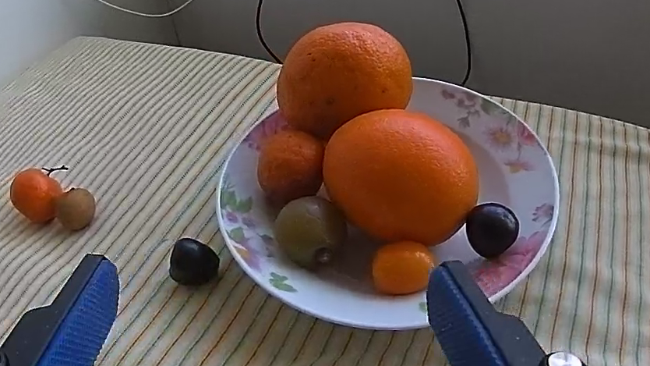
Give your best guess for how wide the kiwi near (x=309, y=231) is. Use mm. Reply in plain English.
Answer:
The span of the kiwi near (x=309, y=231) from edge to edge is 33 mm.
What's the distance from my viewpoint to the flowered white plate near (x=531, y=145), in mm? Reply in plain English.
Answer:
From the viewpoint of this photo, the flowered white plate near (x=531, y=145) is 236 mm away.
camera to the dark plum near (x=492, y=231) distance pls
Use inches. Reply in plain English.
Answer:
From the lens, the dark plum near (x=492, y=231) is about 7.5 in away.
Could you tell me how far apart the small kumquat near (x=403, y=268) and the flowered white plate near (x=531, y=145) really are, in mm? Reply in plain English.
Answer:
The distance of the small kumquat near (x=403, y=268) from the flowered white plate near (x=531, y=145) is about 109 mm.
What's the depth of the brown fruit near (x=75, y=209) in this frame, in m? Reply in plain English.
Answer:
Along the camera's viewing axis, the brown fruit near (x=75, y=209) is 0.283 m out.
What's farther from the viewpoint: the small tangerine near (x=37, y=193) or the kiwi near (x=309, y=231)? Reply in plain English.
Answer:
Ranking the small tangerine near (x=37, y=193) and the kiwi near (x=309, y=231) by depth, the farther comes out as the small tangerine.
